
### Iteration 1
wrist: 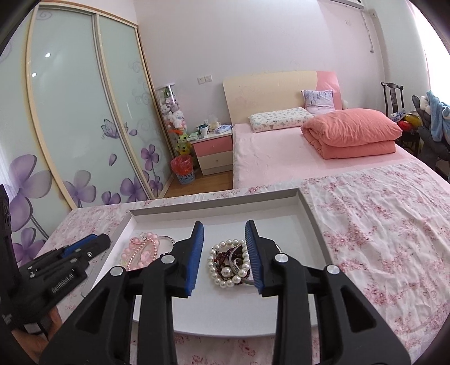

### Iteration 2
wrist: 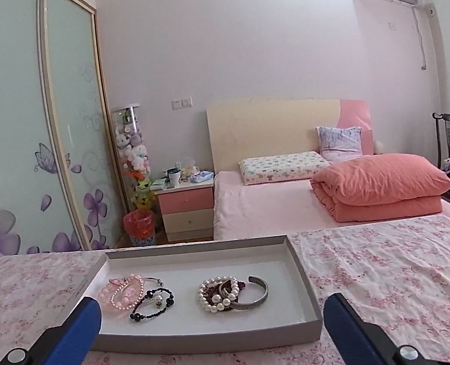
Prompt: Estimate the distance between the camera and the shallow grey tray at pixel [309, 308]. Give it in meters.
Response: 0.28

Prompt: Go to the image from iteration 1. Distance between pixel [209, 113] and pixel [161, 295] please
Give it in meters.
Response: 2.15

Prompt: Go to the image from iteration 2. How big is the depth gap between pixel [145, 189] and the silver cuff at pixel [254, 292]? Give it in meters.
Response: 1.80

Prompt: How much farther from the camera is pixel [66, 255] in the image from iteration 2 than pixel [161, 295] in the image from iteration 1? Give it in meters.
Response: 0.45

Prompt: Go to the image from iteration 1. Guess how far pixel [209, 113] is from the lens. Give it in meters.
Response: 2.01

